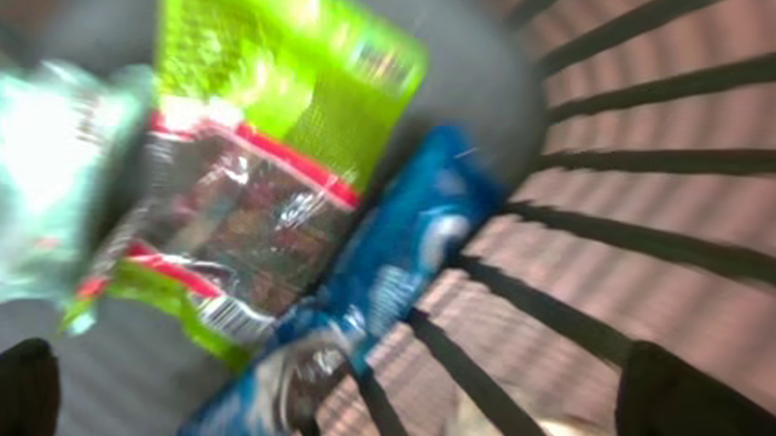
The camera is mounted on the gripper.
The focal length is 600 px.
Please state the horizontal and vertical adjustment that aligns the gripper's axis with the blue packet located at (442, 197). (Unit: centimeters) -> 5.2 cm right and 5.9 cm down
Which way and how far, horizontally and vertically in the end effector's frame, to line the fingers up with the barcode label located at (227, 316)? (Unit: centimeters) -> 4.8 cm left and 11.8 cm down
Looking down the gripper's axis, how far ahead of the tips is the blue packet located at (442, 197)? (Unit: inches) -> 6.4 in
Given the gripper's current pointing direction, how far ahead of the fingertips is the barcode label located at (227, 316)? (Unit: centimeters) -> 15.2 cm
